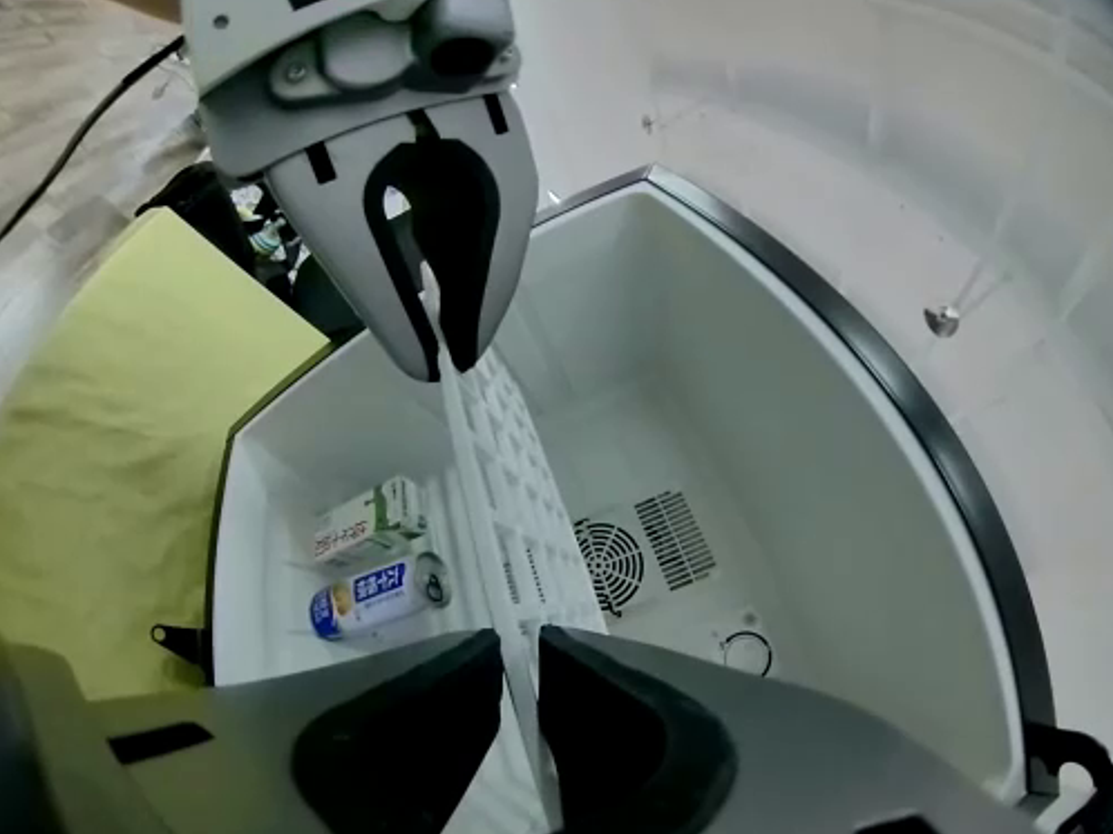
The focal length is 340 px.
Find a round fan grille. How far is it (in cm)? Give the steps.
Position in the image: (609, 560)
Edge pixels: (601, 521), (629, 601)
Span in pixels = √((629 - 601)² + (601 - 521)²) = 85 px
True span ≈ 7.8 cm
Depth = focal length × true span / span in pixels = 340 × 7.8 / 85 = 31.2 cm
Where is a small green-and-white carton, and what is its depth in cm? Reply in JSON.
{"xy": [369, 522], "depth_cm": 28.8}
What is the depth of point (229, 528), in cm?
23.2
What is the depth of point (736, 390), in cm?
20.4
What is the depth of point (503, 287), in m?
0.134
